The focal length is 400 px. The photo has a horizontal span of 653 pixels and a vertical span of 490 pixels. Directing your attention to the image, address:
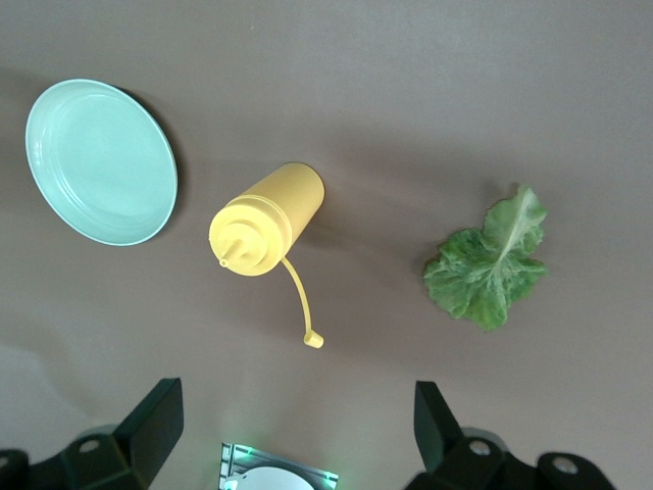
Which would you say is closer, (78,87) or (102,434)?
(102,434)

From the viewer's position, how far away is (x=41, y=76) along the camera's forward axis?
466 millimetres

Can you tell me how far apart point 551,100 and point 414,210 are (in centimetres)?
16.8

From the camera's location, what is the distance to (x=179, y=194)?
1.610ft

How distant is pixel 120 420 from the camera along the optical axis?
0.68 meters

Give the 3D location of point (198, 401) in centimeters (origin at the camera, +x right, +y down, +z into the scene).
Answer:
(-20.8, 24.6, 62.5)

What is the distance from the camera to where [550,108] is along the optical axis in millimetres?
379

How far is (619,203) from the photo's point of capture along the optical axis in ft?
1.31

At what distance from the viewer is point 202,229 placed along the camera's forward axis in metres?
0.50

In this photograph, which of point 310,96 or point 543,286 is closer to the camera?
point 310,96

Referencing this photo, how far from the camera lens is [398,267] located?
1.553 feet

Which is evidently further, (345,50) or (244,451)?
(244,451)

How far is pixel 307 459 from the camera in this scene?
0.63 m

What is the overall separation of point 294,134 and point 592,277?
0.36 m

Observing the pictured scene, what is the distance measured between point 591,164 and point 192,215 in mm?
450

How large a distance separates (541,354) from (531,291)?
90mm

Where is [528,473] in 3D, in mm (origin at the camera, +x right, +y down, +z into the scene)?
(51, 59, 101)

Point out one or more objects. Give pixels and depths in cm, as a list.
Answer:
- lettuce leaf [489, 268]: 43.3 cm
